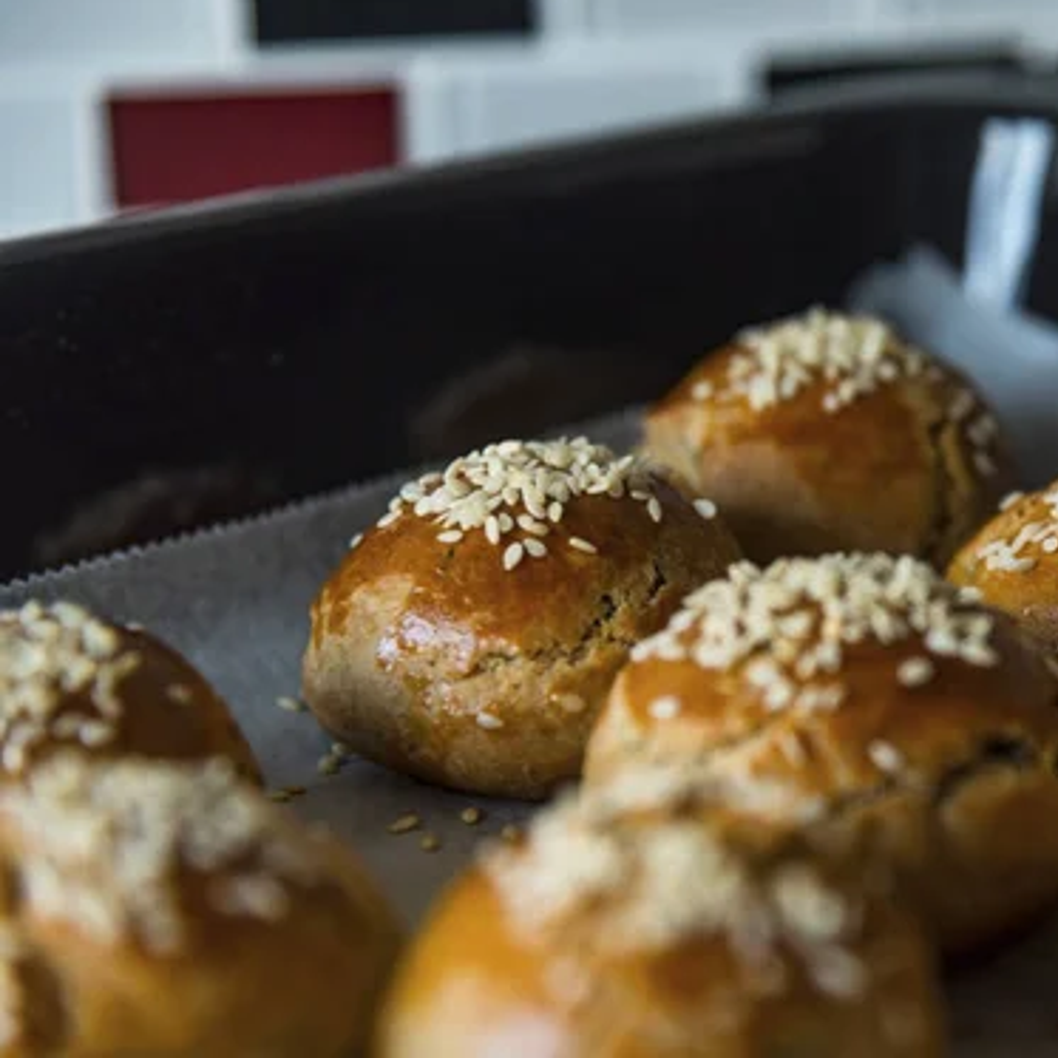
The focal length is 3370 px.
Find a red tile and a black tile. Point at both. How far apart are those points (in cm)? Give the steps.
Red tile: pixel (245, 140), depth ≈ 101.8 cm
Black tile: pixel (886, 63), depth ≈ 107.0 cm
Gap across the image ≈ 19.6 cm
Depth gap = 107.0 - 101.8 = 5.2 cm
Distance = sqrt(gap across the image^2 + depth gap^2) = sqrt(19.6^2 + 5.2^2) = 20.3 cm
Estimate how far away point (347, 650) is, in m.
0.75
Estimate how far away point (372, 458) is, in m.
0.83
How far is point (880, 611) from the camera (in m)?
0.68
